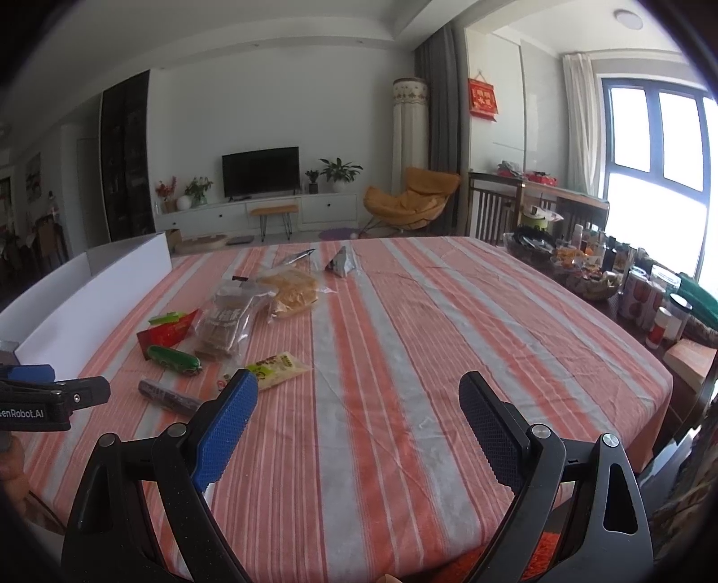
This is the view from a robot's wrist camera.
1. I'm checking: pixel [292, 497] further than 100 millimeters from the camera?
yes
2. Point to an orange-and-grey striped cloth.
[426, 323]
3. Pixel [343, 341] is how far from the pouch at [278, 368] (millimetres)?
roughly 96 millimeters
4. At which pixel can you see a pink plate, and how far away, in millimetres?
no pink plate in this image
